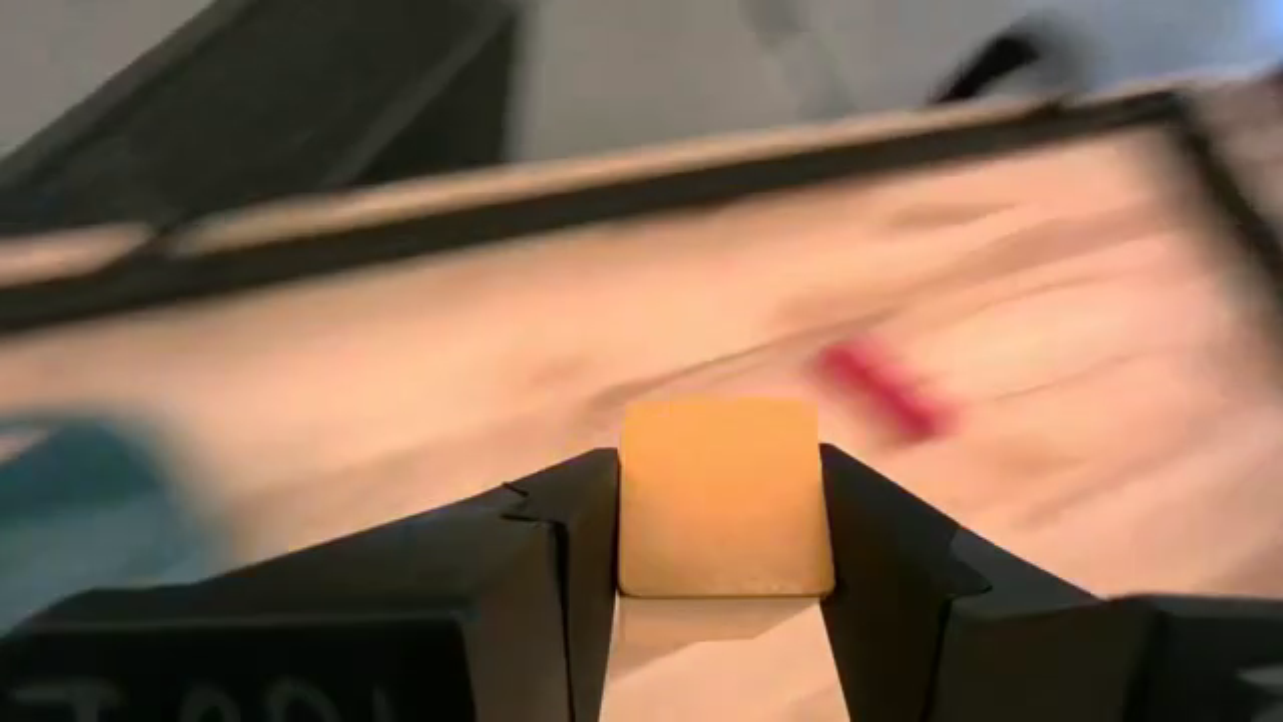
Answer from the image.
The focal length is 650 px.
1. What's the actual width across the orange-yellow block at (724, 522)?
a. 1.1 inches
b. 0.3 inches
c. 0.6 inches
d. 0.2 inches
a.
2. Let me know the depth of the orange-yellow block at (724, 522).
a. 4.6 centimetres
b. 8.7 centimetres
b.
